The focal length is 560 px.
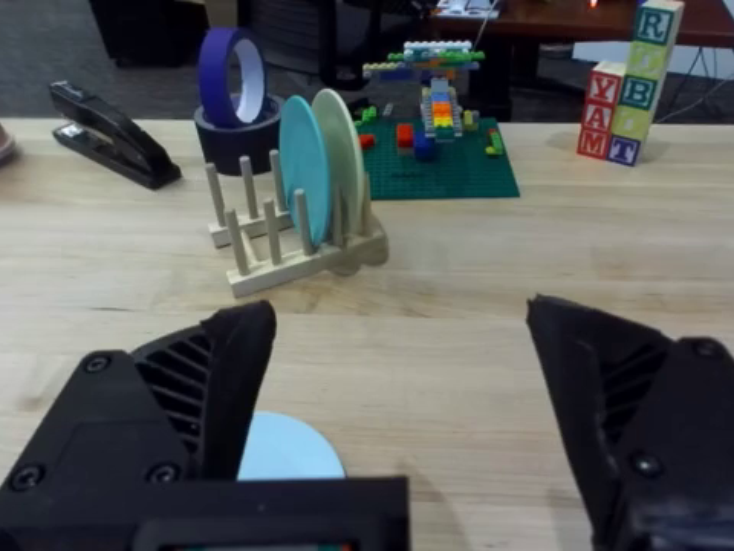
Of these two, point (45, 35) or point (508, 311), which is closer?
point (508, 311)

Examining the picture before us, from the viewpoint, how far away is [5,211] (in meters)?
0.534

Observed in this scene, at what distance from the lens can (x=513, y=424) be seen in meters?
0.328

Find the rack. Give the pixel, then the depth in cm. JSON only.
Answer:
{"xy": [283, 262], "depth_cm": 43.3}

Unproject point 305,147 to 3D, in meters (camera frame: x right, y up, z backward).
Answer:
(-0.045, 0.095, -0.416)

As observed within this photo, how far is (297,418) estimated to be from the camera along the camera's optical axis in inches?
13.44

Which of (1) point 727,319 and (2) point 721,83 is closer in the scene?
(1) point 727,319

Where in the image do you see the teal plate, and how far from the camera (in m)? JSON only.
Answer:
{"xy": [303, 169], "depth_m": 0.428}

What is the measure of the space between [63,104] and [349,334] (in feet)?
1.373

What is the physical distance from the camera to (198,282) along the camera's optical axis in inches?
17.41

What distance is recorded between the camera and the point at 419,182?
0.527 meters

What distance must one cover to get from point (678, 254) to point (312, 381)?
305 mm

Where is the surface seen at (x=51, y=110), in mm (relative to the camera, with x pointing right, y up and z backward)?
(-1526, 799, -2785)

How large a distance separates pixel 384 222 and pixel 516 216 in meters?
0.116

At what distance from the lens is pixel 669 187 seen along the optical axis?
1.671ft

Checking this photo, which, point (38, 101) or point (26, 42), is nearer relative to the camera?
point (38, 101)

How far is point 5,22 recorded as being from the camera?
3.922m

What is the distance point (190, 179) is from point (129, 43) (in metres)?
2.775

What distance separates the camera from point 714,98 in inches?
91.13
